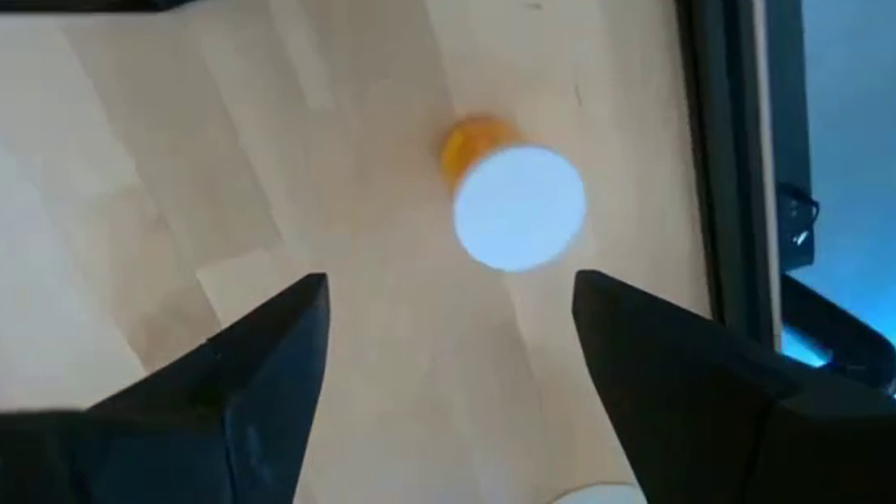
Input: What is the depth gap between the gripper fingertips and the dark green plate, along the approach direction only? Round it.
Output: There isn't a dark green plate in this view.
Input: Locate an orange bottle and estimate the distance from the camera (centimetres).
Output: column 507, row 200, 17 cm
